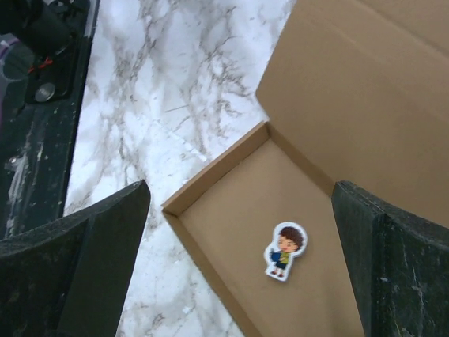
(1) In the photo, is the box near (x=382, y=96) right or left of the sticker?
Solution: right
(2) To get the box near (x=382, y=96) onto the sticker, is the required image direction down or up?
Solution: down
